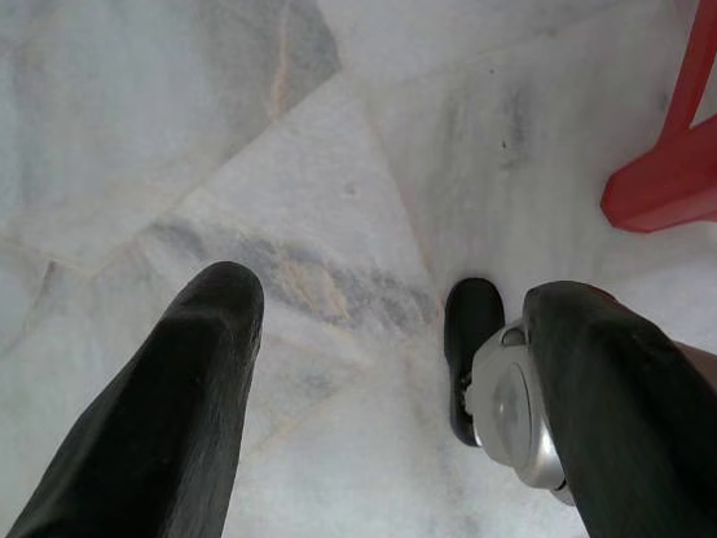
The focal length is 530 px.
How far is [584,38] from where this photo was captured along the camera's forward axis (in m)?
0.64

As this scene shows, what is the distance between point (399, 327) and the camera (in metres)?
0.65

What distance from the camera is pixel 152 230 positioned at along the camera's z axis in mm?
692

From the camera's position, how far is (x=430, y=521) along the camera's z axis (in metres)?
0.64

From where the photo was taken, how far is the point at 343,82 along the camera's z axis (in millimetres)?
667

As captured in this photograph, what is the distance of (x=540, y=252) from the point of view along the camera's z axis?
0.63 meters

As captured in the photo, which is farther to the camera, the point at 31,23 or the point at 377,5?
the point at 31,23

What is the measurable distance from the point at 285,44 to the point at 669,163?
0.47 meters

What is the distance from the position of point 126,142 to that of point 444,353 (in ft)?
1.66

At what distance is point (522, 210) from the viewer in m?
0.64

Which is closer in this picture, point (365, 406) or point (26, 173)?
point (365, 406)

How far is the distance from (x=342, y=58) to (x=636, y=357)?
0.67 meters

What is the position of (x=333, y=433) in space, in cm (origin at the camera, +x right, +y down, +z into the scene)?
(-3.3, 20.6, 65.4)

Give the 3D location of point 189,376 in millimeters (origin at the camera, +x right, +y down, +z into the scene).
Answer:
(-21, 14, 65)

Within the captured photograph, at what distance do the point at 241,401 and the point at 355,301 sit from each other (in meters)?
0.56

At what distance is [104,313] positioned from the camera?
2.287ft

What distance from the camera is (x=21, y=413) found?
0.71 m

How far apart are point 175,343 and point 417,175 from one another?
23.80 inches

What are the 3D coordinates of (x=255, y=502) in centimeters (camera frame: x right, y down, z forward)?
(-13.2, 29.8, 66.4)

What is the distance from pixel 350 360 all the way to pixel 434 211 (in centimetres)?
21.3
